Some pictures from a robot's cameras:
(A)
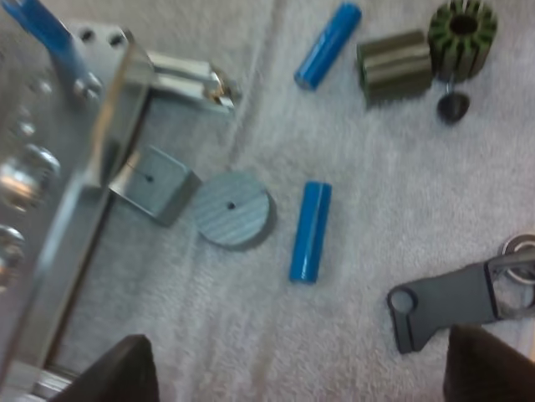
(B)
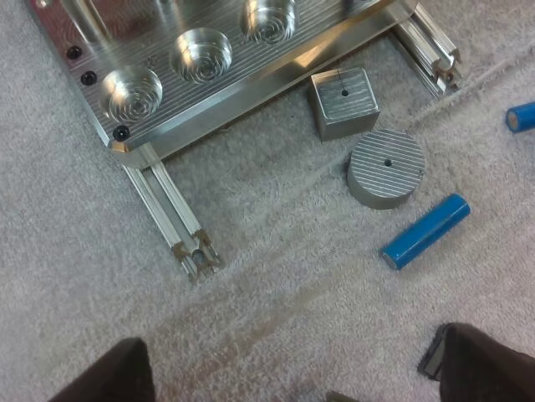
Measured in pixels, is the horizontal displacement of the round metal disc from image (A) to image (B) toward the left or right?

right

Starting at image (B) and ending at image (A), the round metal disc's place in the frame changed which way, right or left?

left

